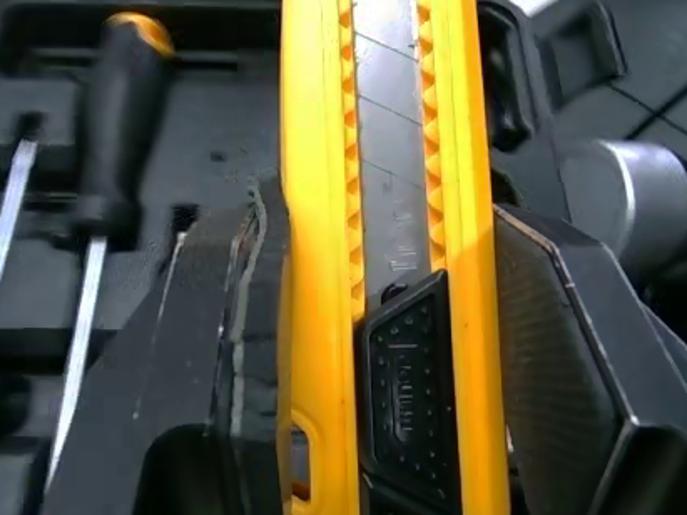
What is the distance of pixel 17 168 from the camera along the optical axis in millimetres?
183

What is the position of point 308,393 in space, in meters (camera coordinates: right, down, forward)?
(-0.005, 0.018, 0.086)

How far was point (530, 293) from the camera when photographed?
0.076 metres

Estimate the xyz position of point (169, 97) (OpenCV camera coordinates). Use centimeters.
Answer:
(-5.6, -5.1, 21.0)

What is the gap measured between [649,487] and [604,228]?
12.93 inches

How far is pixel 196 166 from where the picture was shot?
7.72 inches

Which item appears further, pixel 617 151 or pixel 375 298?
pixel 617 151

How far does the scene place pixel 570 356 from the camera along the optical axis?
6.5cm

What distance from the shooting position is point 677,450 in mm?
57

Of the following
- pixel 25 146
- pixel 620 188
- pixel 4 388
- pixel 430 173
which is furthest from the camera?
pixel 620 188

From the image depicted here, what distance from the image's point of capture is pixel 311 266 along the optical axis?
8.8 cm

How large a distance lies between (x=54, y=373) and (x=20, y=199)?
5.1 cm

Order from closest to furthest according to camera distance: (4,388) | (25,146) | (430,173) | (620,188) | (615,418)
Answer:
1. (615,418)
2. (430,173)
3. (4,388)
4. (25,146)
5. (620,188)

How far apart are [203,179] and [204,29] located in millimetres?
59

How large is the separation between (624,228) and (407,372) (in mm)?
305

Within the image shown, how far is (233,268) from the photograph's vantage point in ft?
0.229

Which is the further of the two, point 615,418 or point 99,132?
point 99,132

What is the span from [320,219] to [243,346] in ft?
0.103

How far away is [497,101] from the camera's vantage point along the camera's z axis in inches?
8.55

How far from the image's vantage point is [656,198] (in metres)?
0.363

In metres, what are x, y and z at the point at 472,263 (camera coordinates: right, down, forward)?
(0.017, 0.001, 0.088)

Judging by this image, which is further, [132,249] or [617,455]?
[132,249]

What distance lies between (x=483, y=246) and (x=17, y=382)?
0.121 meters
